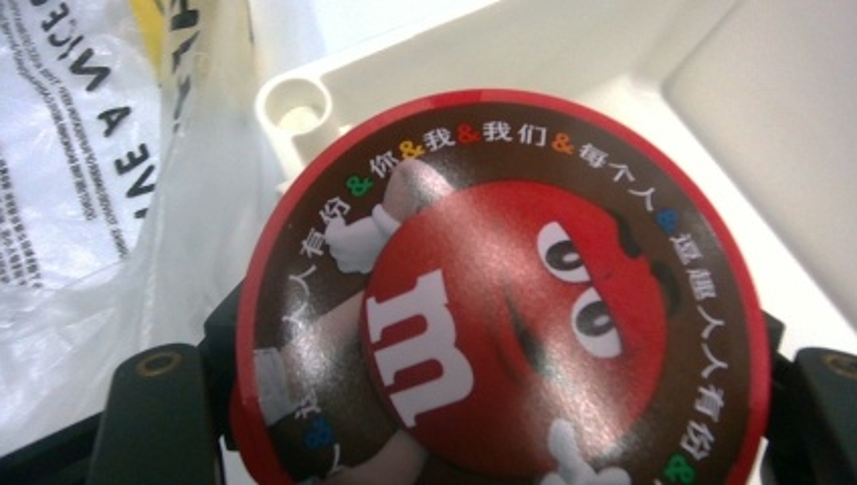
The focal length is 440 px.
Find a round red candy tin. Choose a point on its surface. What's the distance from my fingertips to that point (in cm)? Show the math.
Where the fingertips would meet: at (462, 267), depth ≈ 11.2 cm
Round red candy tin: at (502, 328), depth ≈ 4.6 cm
Forward = object depth − fingertip depth = 4.6 − 11.2 = -6.6 cm
Right of the fingertips ≈ -0.1 cm
Down from the fingertips ≈ 0.3 cm
Distance = √(forward² + right² + down²) = √((-6.6)² + (-0.1)² + 0.3²) = 6.6 cm
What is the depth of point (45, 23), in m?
0.198
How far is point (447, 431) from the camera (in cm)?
4.4
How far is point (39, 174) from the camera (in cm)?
18.3
